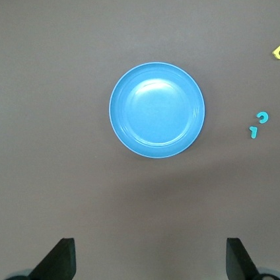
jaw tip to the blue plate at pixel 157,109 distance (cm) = 40.8
